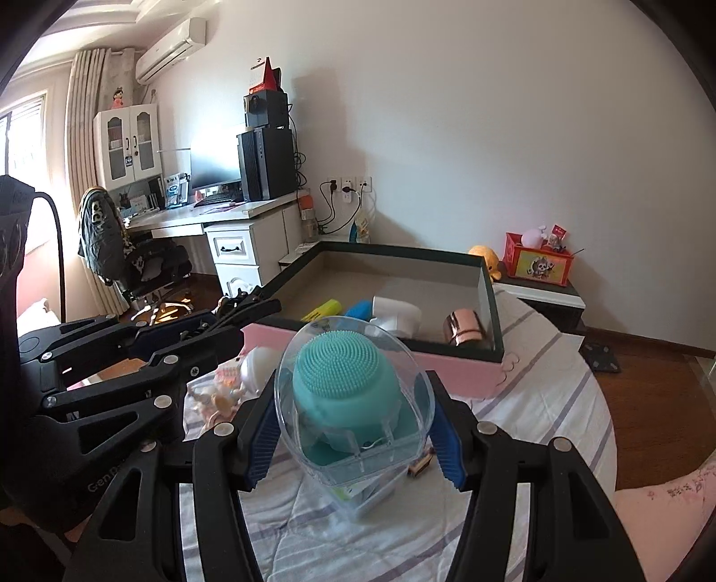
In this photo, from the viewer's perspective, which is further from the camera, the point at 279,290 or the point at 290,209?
the point at 290,209

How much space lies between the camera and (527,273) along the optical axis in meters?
1.089

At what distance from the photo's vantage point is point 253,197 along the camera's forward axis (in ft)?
4.021

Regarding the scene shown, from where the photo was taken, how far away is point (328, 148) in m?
1.312

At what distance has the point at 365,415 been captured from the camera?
8.7 centimetres

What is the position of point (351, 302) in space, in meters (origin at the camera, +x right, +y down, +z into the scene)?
(-0.001, -0.006, 0.391)

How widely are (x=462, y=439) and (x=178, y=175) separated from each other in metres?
2.410

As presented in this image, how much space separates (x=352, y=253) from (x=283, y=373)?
0.375 m

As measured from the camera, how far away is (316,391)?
9.3 cm

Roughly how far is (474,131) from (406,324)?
1266 mm

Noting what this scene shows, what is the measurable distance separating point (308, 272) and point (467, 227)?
113.6cm

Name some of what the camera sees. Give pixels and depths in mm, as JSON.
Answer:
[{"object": "bed sheet", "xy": [537, 403], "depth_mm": 215}, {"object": "teal silicone face brush", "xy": [347, 385], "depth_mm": 92}, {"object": "open box", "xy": [488, 287], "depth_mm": 327}, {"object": "white bottle", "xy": [257, 365], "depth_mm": 207}, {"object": "red box", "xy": [537, 262], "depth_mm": 1046}, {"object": "rose-gold cylinder", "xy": [463, 329], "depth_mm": 259}]

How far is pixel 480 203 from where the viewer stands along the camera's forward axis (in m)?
1.205

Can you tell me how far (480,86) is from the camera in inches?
35.48

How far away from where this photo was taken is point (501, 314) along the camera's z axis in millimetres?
349

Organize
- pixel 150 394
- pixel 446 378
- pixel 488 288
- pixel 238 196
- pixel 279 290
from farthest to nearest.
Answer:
pixel 238 196, pixel 279 290, pixel 488 288, pixel 446 378, pixel 150 394

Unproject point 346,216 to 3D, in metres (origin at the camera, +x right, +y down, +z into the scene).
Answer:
(-0.037, -0.494, 1.451)

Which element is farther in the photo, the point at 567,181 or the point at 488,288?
the point at 567,181
